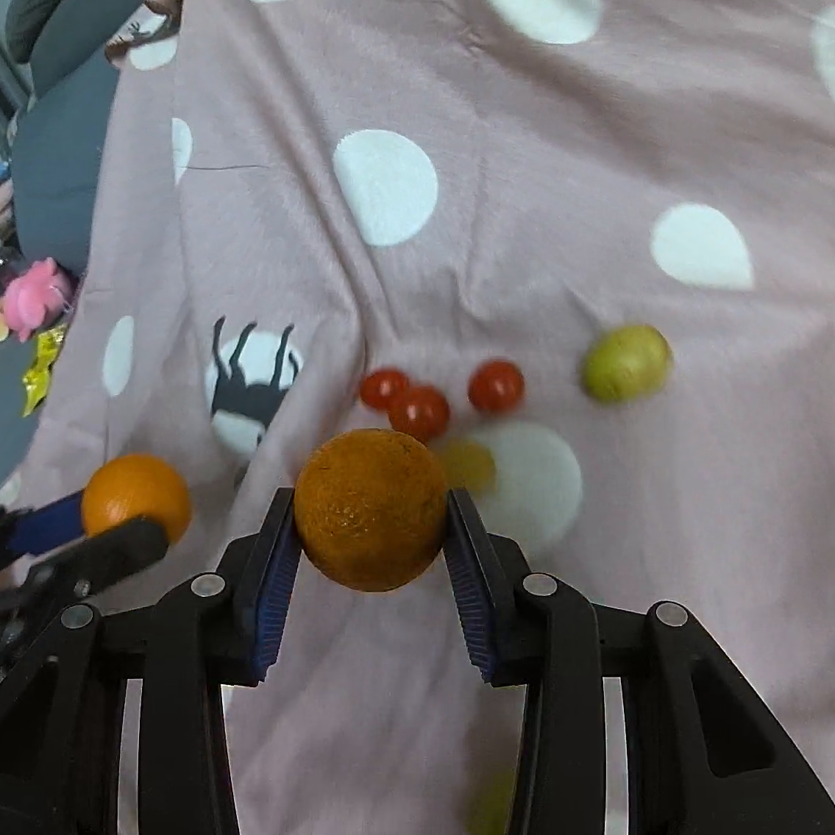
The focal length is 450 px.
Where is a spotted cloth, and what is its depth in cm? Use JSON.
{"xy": [430, 129], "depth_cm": 24.2}
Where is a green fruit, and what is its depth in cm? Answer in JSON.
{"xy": [630, 361], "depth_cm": 18.4}
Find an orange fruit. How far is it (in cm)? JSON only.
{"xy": [368, 494], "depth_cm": 9.6}
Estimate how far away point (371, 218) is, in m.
0.254
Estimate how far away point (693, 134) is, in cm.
18.0
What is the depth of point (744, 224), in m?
0.195
